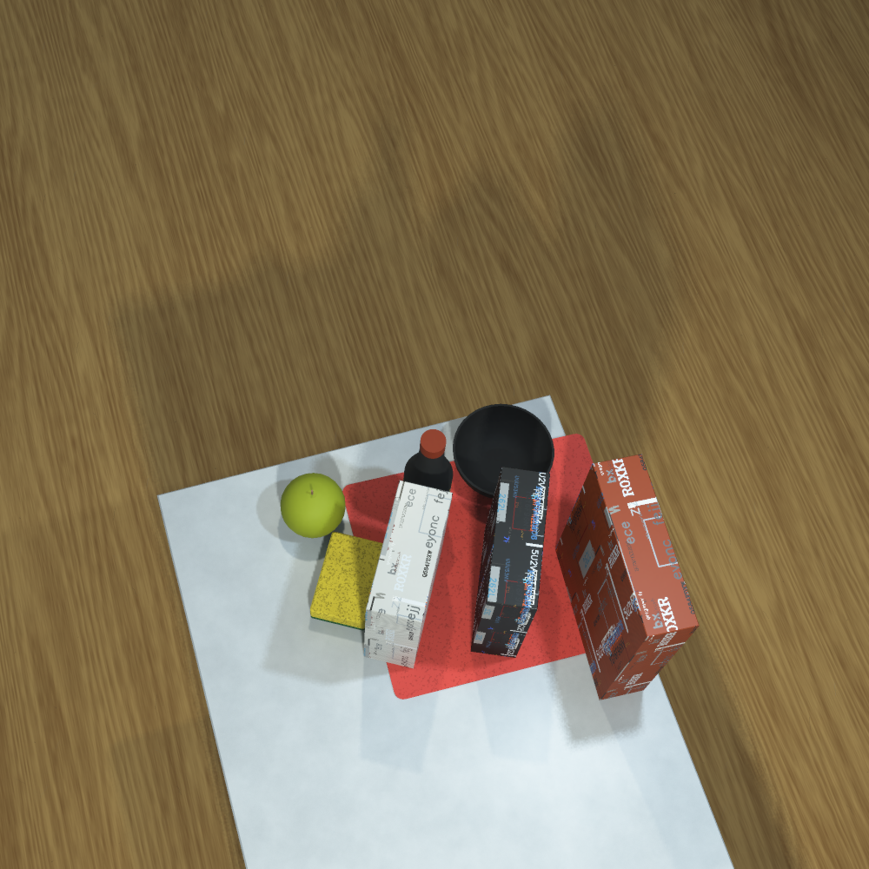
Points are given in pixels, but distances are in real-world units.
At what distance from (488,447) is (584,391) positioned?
772 mm

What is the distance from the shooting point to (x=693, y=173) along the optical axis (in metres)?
2.684

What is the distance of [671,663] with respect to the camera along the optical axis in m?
2.221

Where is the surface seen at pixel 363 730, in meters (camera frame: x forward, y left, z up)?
(1.542, 0.086, -0.361)

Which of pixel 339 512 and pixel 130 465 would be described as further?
pixel 130 465

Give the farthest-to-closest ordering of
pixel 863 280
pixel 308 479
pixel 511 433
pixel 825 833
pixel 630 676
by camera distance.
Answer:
pixel 863 280
pixel 825 833
pixel 511 433
pixel 308 479
pixel 630 676

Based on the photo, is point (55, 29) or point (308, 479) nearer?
point (308, 479)

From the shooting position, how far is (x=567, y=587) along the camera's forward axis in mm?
1626

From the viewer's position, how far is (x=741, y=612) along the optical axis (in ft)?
7.447

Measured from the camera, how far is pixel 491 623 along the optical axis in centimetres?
147.5

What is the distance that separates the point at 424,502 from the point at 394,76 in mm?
1547

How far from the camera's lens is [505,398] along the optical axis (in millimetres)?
2425

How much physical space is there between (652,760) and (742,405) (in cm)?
106.5

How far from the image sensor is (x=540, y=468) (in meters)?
1.676

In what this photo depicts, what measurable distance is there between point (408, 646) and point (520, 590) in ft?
0.553

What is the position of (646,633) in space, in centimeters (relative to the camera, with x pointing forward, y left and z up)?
(132.4, -22.2, -20.8)

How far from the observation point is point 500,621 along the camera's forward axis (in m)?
1.465
